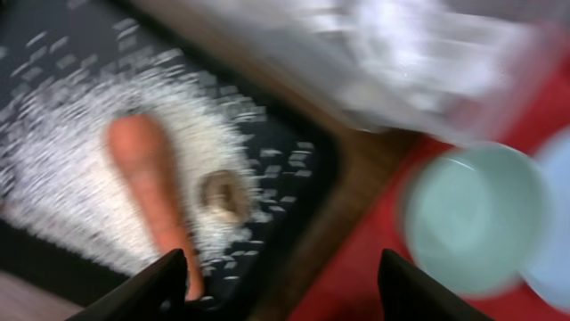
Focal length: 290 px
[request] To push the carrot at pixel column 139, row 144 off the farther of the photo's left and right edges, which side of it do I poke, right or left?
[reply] Left
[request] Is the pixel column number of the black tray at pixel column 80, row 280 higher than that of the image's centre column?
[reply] No
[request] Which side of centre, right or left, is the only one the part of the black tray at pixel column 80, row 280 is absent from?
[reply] Right
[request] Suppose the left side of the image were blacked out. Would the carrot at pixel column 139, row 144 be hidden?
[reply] Yes
